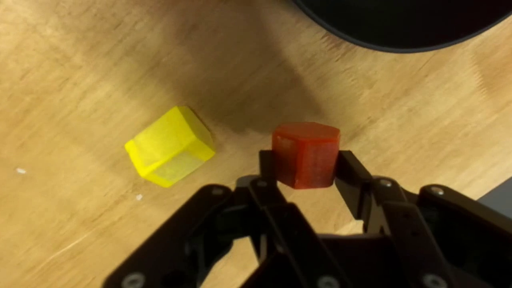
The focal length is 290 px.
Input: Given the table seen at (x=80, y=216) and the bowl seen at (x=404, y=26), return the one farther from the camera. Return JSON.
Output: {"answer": "table"}
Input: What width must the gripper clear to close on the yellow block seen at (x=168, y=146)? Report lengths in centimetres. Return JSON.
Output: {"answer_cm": 5.1}
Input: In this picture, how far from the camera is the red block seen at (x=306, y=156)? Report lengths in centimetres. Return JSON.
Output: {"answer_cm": 15.1}
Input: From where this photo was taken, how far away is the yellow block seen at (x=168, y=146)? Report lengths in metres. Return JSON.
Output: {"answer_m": 0.169}
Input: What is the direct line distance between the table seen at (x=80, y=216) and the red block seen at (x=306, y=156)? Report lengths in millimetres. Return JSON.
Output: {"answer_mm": 177}
